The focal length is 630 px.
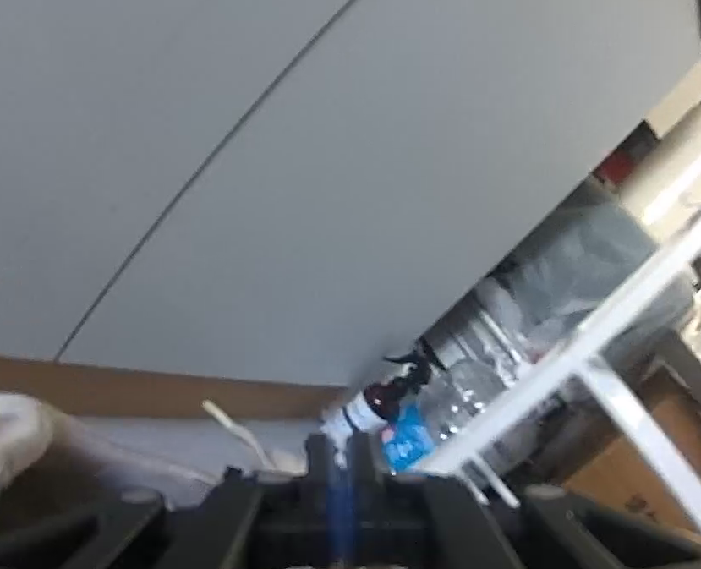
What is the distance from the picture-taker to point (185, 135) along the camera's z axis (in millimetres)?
379

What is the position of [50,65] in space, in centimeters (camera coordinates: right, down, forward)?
(-15.9, -11.8, 29.3)

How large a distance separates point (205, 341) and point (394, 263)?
0.659 feet

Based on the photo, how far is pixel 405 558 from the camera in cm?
8.8

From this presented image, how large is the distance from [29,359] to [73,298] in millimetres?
72

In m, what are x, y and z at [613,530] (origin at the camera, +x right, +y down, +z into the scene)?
(0.038, 0.035, 0.080)

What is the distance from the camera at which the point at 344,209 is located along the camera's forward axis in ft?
1.697

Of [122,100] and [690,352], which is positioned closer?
[122,100]

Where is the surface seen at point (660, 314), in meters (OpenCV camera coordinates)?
(0.451, 0.042, 0.833)

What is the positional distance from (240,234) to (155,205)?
0.083 m

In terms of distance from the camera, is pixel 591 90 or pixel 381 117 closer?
pixel 381 117

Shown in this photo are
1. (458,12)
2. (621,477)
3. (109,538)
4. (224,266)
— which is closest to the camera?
(109,538)

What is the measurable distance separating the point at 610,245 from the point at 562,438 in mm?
296

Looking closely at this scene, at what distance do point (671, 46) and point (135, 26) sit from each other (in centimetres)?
58.3

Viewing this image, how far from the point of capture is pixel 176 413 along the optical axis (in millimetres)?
613

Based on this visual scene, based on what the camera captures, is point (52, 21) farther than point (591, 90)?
No

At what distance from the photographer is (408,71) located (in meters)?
0.446

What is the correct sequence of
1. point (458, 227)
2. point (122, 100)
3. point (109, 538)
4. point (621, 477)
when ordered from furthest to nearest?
point (621, 477) → point (458, 227) → point (122, 100) → point (109, 538)

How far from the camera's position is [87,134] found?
337mm

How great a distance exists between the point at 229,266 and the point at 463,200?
0.248 metres

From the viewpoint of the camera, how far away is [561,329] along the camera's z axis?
0.869 metres

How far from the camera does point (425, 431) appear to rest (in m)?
0.821

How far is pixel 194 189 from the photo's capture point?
0.414 metres
